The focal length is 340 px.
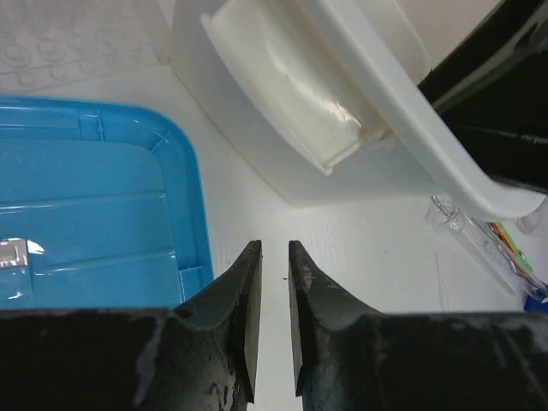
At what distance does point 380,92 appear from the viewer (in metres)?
0.121

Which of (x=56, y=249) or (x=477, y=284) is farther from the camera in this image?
(x=477, y=284)

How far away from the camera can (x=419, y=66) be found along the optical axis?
15.50 inches

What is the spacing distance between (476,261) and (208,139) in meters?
0.342

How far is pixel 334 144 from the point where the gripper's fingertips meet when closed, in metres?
0.054

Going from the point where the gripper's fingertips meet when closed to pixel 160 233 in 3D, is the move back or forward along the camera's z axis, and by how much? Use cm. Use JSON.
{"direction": "forward", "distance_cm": 8.6}

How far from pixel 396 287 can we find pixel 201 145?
232mm

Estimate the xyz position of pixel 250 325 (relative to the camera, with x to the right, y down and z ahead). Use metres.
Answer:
(-0.007, 0.031, 0.086)

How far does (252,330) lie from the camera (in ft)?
0.303

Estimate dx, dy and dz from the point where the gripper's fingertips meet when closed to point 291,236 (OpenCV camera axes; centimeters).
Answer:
(1.3, 0.9, 14.2)

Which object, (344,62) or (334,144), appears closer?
(344,62)

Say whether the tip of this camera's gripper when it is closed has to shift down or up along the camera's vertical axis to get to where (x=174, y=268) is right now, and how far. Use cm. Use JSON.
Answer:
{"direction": "down", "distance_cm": 2.6}

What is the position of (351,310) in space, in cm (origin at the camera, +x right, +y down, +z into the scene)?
(1.6, 2.4, 7.5)

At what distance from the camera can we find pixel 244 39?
0.137 metres

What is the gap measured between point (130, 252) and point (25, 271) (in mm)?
59

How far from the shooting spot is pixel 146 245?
230 mm

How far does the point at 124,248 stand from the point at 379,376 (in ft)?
0.732

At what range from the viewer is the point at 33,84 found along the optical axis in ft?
0.719

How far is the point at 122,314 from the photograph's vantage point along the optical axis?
0.116ft

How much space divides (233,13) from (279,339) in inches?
9.23

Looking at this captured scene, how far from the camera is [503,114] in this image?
136 millimetres

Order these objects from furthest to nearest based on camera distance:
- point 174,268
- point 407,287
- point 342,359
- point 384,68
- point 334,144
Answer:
point 407,287, point 174,268, point 334,144, point 384,68, point 342,359

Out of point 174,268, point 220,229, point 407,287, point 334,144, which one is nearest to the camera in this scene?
point 334,144

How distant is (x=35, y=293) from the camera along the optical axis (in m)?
0.198

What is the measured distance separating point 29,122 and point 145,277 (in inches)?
4.86

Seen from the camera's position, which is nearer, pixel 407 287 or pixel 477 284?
pixel 407 287

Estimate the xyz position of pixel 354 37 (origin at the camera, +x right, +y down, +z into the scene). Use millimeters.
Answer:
(26, -58, 114)
